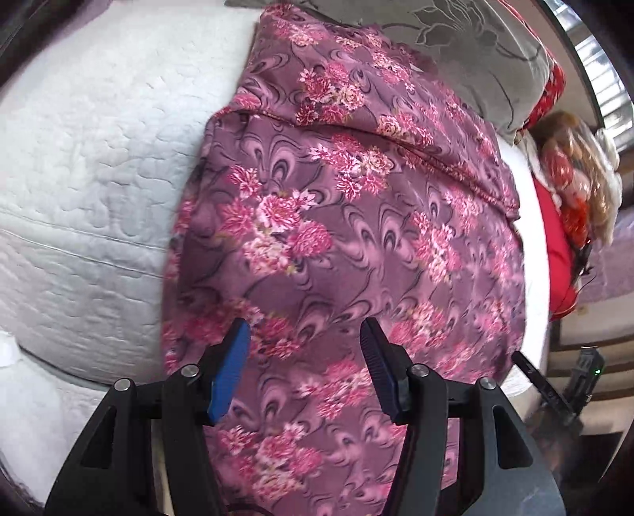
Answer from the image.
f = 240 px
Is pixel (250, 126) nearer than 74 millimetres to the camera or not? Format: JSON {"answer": false}
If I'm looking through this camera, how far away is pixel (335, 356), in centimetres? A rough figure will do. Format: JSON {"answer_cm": 15}
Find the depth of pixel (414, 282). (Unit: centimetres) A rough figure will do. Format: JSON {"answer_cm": 17}
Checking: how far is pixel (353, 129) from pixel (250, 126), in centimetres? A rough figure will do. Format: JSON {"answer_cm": 8}
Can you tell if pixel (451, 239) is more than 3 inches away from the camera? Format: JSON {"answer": true}
